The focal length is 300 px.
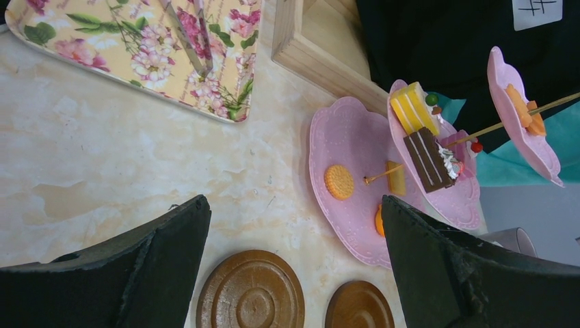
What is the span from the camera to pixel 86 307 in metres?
0.062

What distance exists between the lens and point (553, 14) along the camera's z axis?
1.223 ft

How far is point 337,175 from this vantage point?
1.295 feet

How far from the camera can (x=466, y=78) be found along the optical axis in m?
0.468

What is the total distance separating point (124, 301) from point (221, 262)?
0.205 meters

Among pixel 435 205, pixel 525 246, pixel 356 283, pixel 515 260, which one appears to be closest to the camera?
pixel 515 260

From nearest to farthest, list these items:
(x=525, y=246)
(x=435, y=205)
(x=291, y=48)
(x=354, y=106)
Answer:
(x=435, y=205)
(x=291, y=48)
(x=354, y=106)
(x=525, y=246)

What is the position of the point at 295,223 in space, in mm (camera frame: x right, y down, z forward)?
(1, 70, 345)

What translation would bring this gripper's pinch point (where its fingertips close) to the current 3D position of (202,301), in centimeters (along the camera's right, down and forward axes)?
(-7.7, 9.6, 9.8)

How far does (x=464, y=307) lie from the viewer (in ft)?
0.250

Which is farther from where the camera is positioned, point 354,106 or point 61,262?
point 354,106

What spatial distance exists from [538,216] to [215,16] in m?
0.783

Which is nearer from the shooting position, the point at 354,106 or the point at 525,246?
the point at 354,106

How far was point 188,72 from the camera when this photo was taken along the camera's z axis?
32.1cm

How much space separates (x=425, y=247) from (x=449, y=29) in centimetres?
48.6

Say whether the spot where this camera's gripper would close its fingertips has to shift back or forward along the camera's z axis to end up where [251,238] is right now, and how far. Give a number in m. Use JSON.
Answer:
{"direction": "forward", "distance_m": 0.154}

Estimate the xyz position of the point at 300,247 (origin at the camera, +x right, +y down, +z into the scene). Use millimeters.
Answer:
(7, 95, 338)

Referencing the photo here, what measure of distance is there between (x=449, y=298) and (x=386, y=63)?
56.7cm

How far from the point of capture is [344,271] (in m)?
0.365

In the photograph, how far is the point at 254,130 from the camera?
1.165ft

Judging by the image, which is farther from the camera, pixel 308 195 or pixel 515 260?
pixel 308 195

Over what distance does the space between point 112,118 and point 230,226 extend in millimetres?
145

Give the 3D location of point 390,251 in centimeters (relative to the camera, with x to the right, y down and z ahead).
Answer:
(4.4, 4.0, 13.5)

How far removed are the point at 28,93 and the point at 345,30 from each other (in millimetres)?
511

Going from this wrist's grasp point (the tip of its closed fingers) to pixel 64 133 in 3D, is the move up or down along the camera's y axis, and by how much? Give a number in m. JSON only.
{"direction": "up", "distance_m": 0.044}

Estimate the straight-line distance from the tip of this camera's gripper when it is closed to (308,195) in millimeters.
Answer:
224

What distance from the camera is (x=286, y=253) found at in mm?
323
